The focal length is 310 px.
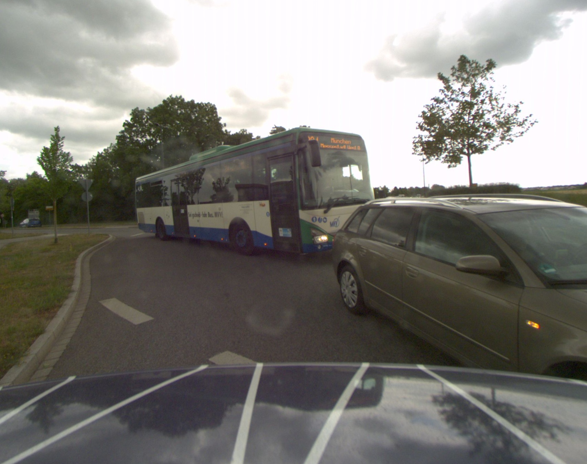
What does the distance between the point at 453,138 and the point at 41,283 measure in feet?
60.6

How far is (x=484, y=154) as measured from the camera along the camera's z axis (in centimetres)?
1998

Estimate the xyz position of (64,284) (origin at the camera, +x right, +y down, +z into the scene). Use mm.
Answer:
(-4796, 1097, 6155)

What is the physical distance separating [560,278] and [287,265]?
5538mm

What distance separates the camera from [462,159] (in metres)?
18.9

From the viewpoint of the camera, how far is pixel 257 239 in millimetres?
7739

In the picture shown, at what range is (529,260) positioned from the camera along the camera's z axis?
3.44m

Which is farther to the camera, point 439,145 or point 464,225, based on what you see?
point 439,145

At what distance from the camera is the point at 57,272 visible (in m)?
7.36

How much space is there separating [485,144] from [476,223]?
19.1m

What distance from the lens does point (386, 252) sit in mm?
3963

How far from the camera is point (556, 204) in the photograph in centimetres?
1301

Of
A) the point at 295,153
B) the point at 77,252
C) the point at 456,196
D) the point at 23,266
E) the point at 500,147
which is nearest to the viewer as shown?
the point at 295,153

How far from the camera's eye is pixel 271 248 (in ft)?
24.1

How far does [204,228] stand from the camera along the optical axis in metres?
9.76

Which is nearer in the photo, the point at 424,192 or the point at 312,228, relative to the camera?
the point at 312,228

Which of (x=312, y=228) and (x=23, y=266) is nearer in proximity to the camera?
(x=312, y=228)

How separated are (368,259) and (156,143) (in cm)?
4359

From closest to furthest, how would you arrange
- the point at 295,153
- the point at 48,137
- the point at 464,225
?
the point at 464,225
the point at 295,153
the point at 48,137

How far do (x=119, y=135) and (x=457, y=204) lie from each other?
4121 cm

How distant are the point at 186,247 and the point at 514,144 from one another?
17384mm

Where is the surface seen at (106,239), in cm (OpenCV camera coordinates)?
(-975, 39, 1532)

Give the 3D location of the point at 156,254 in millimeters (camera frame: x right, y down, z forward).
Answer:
(-4662, 754, 10225)
